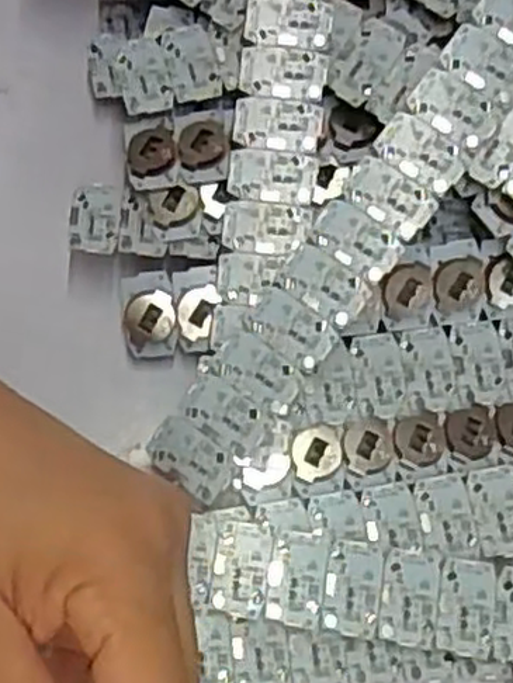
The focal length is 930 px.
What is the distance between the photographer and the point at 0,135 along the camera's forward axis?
376mm

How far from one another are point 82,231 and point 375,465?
0.435 feet

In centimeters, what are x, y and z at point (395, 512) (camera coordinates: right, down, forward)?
(4.6, 5.7, 31.6)

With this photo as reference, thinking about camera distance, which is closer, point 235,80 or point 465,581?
point 465,581

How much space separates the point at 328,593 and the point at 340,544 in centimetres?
1.6

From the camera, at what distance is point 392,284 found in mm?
327

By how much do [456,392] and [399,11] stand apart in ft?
0.455

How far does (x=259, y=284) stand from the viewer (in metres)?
0.319

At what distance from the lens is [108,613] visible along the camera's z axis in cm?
20.0

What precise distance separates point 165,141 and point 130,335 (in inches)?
2.76

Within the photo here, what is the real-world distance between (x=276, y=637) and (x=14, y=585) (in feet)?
0.382

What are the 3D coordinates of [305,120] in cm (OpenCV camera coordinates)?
(1.7, -7.7, 32.4)

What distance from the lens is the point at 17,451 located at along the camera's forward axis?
218mm

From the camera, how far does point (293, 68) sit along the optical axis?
32.6 cm

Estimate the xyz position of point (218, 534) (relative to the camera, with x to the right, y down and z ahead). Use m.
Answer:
(-0.013, 0.063, 0.305)

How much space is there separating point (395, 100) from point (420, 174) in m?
0.030

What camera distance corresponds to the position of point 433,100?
0.315m

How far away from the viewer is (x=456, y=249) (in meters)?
0.332

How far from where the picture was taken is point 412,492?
0.318 meters
